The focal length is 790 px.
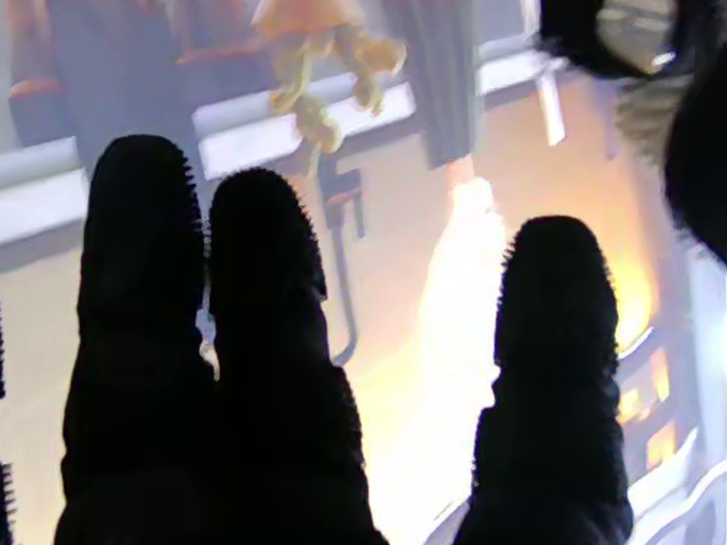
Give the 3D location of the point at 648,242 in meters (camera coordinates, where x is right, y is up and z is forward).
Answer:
(0.361, 0.042, 1.060)

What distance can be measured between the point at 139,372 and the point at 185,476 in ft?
0.046

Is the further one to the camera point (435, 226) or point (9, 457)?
point (435, 226)

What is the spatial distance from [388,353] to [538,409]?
1.796 ft

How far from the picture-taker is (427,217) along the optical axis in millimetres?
698

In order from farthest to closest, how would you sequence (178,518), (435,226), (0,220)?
1. (435,226)
2. (0,220)
3. (178,518)

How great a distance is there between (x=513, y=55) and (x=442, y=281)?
0.820ft

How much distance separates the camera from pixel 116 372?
9.8 centimetres

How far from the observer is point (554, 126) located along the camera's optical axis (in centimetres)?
86.4

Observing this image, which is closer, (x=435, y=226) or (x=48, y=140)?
(x=48, y=140)

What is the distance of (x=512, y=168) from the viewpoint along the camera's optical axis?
805 mm

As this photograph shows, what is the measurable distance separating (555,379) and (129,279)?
0.209 ft

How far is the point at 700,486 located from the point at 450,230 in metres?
0.739

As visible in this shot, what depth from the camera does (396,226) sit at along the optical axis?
0.665m

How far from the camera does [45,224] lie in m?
0.425

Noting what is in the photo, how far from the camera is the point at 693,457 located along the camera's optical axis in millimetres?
1208

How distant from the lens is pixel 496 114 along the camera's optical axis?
2.553 feet

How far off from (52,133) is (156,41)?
0.095m

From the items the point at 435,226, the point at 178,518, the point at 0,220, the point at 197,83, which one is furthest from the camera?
the point at 435,226

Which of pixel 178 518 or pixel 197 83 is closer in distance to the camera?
pixel 178 518

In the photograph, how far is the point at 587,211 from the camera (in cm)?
93.0

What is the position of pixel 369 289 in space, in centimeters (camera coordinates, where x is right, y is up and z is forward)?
(0.3, -1.3, 64.2)

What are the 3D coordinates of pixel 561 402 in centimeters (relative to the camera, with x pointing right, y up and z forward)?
(2.8, -1.9, 12.1)
